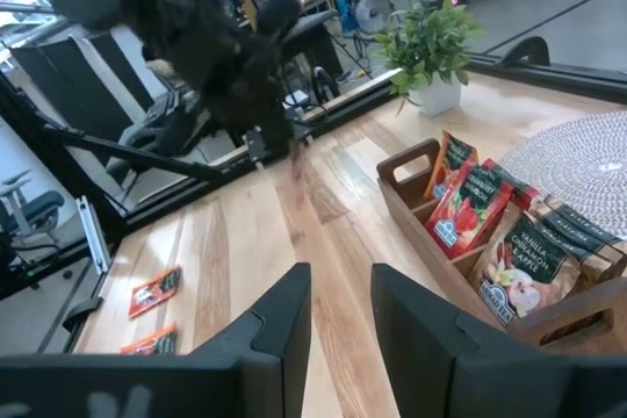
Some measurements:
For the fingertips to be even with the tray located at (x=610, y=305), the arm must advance 6.9 centimeters.
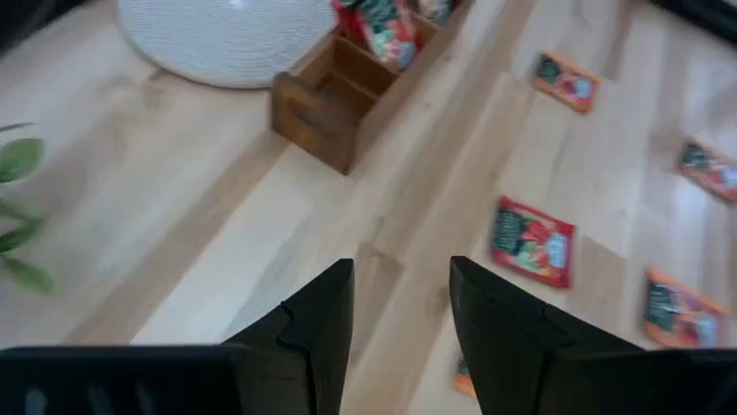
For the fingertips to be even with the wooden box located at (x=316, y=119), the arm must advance 18.4 centimeters.
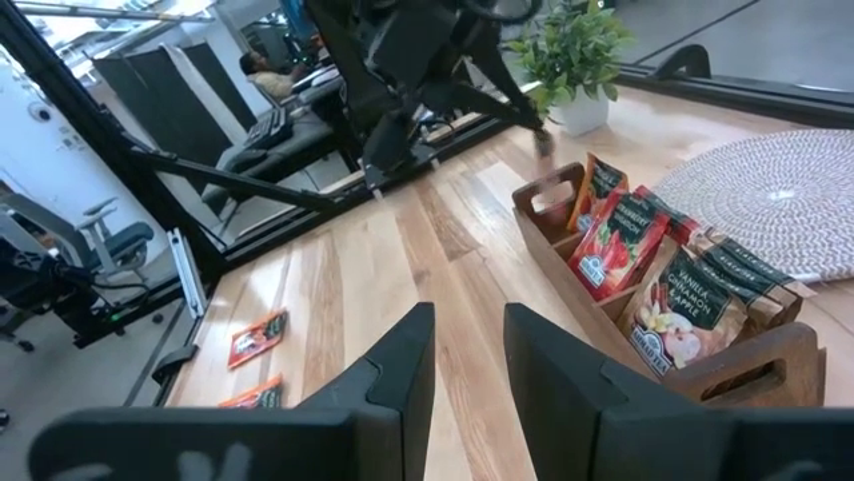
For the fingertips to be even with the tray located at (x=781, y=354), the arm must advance 6.8 centimeters.
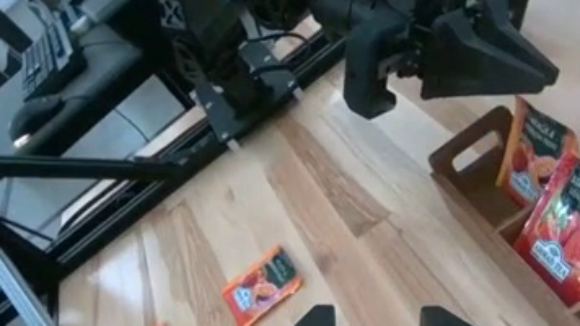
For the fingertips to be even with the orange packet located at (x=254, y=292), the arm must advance 35.5 centimeters.
